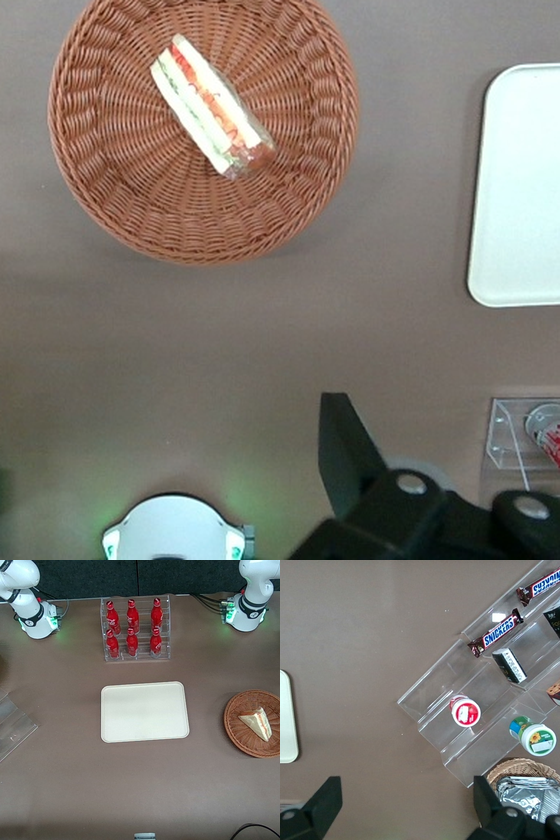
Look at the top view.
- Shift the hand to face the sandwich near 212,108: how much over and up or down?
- right 0.9 inches, then up 3.7 inches
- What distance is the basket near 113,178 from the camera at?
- 23.0 inches
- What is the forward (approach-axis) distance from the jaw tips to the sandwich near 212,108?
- 12.9 inches
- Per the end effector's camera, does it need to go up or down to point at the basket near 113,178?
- up
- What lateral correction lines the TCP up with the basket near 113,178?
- left 3.0 inches
